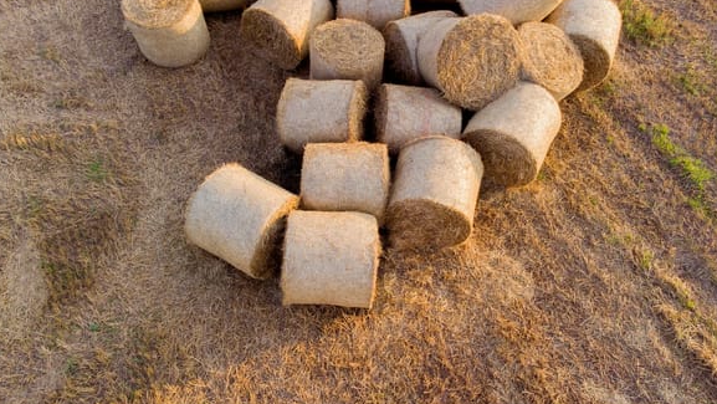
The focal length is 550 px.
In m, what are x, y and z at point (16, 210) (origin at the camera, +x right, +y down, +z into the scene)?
(-4.57, 0.12, 7.27)

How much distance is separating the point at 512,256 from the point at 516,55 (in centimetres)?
266

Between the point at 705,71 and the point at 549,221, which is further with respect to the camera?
the point at 705,71

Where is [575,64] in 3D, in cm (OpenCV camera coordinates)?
(307, -195, 771)

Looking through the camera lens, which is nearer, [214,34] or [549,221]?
[549,221]

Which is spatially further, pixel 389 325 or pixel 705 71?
pixel 705 71

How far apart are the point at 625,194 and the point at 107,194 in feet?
23.9

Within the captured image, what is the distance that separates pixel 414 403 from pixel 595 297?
2717mm

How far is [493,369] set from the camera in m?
6.38

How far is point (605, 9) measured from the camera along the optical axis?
8.18m

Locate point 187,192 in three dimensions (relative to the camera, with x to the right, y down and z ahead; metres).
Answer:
(-2.41, -0.14, 7.65)

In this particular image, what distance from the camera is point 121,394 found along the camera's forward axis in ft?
20.1

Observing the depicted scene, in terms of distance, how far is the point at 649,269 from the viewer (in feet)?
23.5

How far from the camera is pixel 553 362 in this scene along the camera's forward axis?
647 centimetres

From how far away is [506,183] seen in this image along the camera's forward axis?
24.9 feet

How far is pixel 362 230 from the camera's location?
248 inches

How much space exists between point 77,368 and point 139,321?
82 cm

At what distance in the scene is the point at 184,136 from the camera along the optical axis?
8151 mm

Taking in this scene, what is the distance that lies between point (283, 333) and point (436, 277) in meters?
2.06

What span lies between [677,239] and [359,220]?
4.45 m

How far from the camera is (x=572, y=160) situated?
813 centimetres
